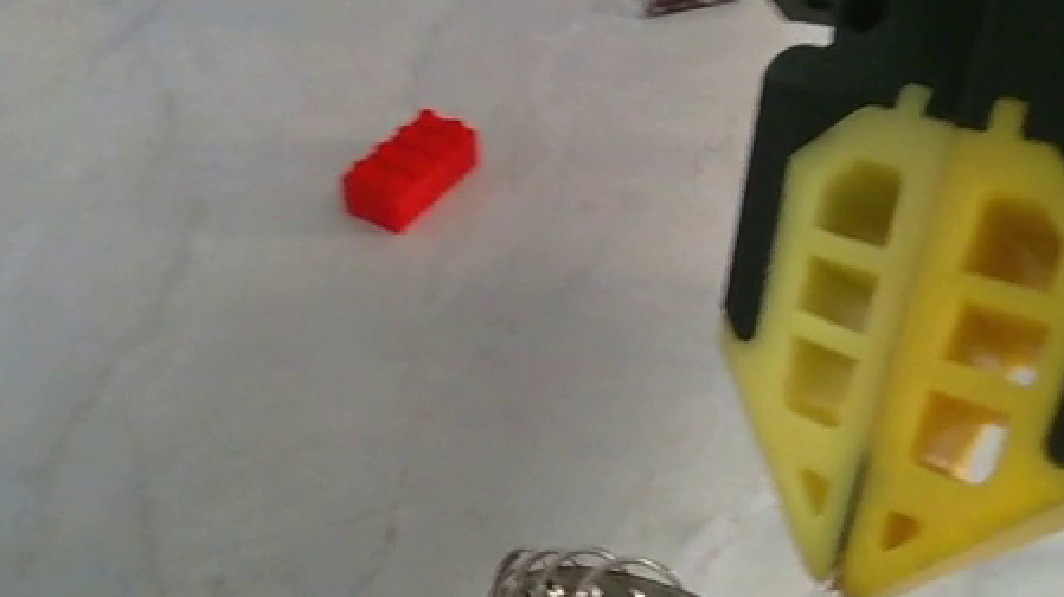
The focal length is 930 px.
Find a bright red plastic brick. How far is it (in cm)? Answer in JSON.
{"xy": [408, 171], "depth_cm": 41.2}
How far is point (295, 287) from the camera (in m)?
0.385
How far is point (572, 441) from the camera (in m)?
0.338
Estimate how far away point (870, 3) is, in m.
0.117
